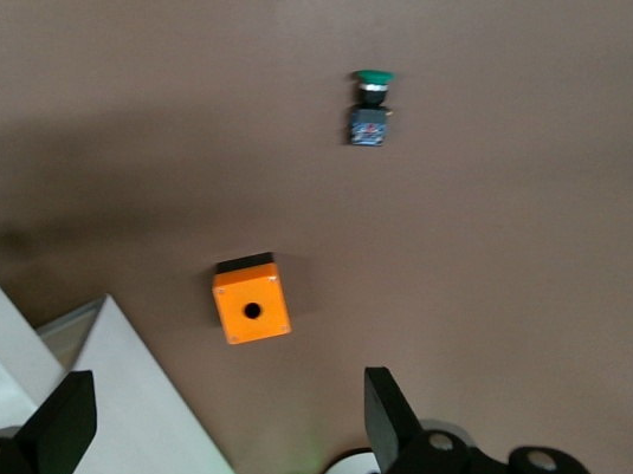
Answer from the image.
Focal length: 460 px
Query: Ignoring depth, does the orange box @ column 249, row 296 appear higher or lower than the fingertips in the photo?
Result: Higher.
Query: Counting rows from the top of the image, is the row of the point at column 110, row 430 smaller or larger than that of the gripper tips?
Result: Larger.
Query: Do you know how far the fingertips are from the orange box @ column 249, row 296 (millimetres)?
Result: Approximately 350 mm.
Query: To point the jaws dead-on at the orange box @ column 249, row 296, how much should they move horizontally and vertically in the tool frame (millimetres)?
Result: Right 1 mm / down 77 mm.
